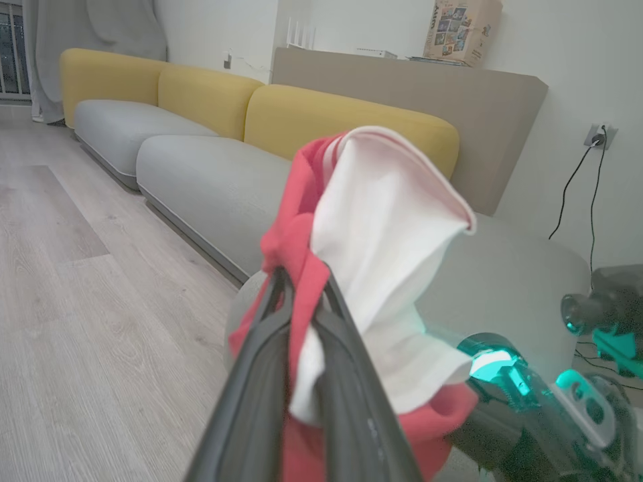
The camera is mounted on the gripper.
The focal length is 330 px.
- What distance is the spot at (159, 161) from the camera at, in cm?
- Approx. 140.1 cm
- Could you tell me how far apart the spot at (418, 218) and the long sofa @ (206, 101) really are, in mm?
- Approx. 2277 mm
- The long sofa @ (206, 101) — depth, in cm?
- Approx. 206.3 cm
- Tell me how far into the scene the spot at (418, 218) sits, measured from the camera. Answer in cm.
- Approx. 11.9 cm
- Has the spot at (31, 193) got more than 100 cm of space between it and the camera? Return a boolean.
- True
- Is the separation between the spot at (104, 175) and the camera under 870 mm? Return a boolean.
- False
